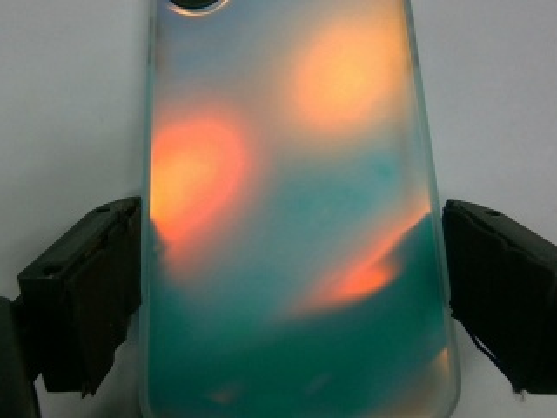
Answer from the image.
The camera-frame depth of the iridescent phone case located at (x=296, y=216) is 0.09 m.
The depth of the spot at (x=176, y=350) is 0.08 m.
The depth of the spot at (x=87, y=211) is 0.10 m.
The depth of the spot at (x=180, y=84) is 0.10 m.
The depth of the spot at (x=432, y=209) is 0.09 m.
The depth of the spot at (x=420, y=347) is 0.08 m.
